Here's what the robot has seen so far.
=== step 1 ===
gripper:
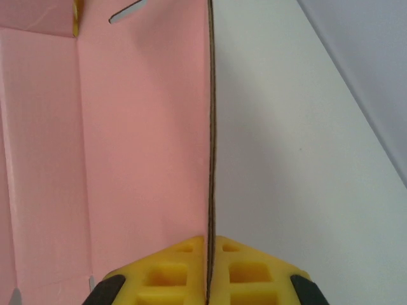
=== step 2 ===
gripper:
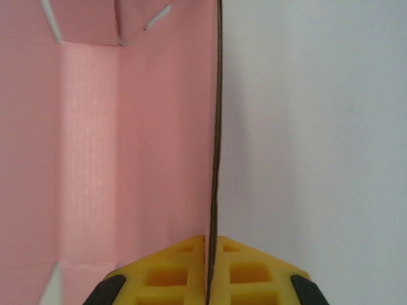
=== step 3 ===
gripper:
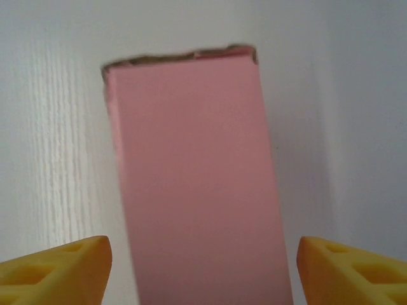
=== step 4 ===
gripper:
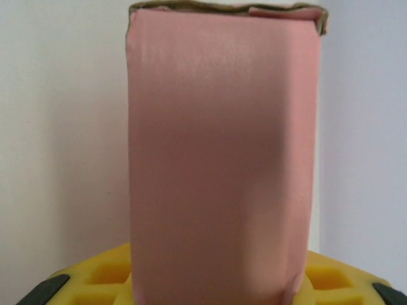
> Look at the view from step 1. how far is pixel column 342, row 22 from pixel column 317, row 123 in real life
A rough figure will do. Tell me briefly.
approx 0.24 m
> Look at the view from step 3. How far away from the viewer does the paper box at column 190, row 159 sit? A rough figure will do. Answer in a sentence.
It's about 0.07 m away.
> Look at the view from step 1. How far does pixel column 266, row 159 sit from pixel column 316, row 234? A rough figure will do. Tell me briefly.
~0.11 m
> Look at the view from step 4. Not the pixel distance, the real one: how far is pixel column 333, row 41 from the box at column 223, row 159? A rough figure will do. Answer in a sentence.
They're about 0.46 m apart.
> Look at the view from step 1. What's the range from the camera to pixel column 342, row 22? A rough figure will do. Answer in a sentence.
I'd estimate 0.45 m.
